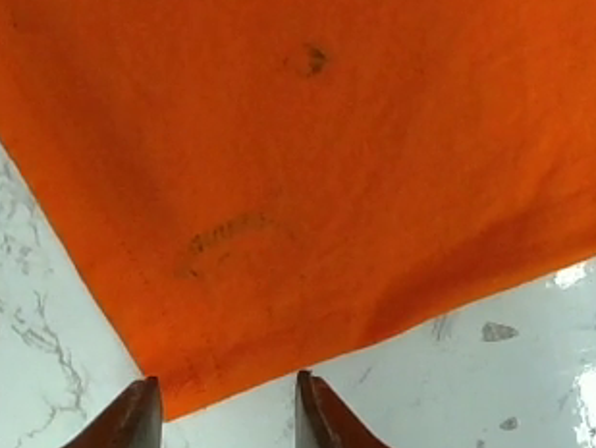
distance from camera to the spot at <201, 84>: 182 mm
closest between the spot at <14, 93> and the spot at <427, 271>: the spot at <14, 93>
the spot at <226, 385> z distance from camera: 212 mm
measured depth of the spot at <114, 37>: 175 mm
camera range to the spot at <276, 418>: 222 mm
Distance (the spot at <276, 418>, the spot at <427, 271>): 63 mm
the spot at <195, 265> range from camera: 198 mm
